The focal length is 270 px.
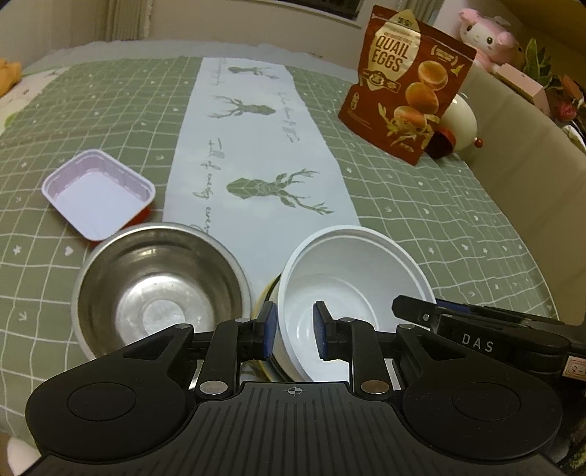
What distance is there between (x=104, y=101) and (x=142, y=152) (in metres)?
0.285

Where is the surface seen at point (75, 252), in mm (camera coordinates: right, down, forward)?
(-272, 12, 263)

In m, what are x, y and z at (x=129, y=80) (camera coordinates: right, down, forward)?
(-0.464, -0.457, 0.570)

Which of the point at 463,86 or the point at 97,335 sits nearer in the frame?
the point at 97,335

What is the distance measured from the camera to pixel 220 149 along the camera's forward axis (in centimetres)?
45.7

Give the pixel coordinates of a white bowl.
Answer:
(352, 286)

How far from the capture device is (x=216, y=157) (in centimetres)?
44.0

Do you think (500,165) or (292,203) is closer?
(292,203)

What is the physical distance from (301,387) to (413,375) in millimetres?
34

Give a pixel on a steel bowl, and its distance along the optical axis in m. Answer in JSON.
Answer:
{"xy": [161, 289], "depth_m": 0.274}

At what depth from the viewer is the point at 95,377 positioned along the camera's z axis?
0.053 m

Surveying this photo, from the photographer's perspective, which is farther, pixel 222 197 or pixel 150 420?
pixel 222 197

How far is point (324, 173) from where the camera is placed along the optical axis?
487 mm

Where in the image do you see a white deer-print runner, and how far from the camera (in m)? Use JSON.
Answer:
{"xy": [256, 147], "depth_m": 0.489}

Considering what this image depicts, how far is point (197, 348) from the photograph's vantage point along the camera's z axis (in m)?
0.087

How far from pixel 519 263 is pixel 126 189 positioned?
83.9cm

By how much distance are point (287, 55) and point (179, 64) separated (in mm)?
530

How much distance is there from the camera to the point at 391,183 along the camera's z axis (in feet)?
1.759

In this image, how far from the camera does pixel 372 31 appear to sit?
519mm

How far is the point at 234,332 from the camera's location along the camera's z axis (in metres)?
0.092

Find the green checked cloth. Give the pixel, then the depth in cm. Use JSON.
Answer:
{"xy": [440, 220], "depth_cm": 50.6}
